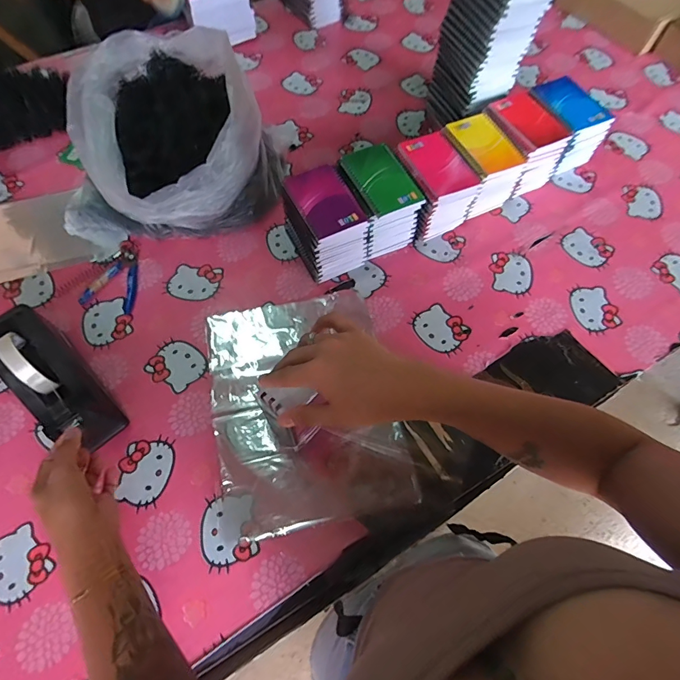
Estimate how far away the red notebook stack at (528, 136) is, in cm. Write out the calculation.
Opposite edges: (512, 94), (543, 185)
True size: about 17.6 cm
Size in pixels = sqrt((543 - 512)^2 + (185 - 94)^2) = 96 px
Focal length: about 410 px
Distance from the camera = focal length * true size / size in pixels = 410 * 17.6 / 96 = 75.2 cm
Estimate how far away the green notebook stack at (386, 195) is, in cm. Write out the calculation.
Opposite edges: (368, 146), (403, 248)
True size: about 17.8 cm
Size in pixels = sqrt((403 - 368)^2 + (248 - 146)^2) = 108 px
Distance from the camera = focal length * true size / size in pixels = 410 * 17.8 / 108 = 67.6 cm
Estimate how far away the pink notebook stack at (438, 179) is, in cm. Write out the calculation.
Opposite edges: (429, 133), (453, 229)
True size: about 16.9 cm
Size in pixels = sqrt((453 - 429)^2 + (229 - 133)^2) = 99 px
Distance from the camera = focal length * true size / size in pixels = 410 * 16.9 / 99 = 70.0 cm
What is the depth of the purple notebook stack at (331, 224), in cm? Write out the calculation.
Opposite edges: (301, 173), (350, 270)
True size: about 17.3 cm
Size in pixels = sqrt((350 - 301)^2 + (270 - 173)^2) = 109 px
Distance from the camera = focal length * true size / size in pixels = 410 * 17.3 / 109 = 65.1 cm
